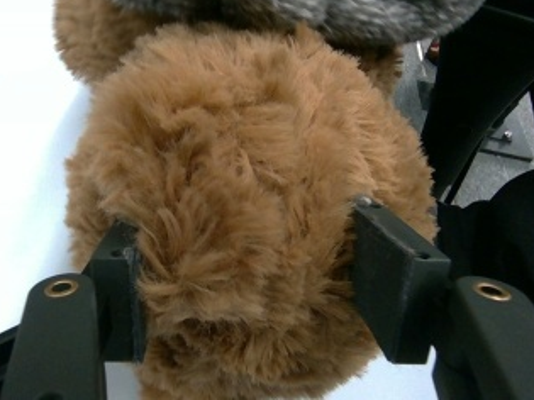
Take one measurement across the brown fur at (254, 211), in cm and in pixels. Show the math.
Real size ~ 9.9 cm
Endpoints: (68, 211), (429, 211)
Size in pixels = 429 - 68 = 361 px
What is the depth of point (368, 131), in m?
0.095
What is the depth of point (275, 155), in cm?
8.1
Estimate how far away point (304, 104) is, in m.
0.086
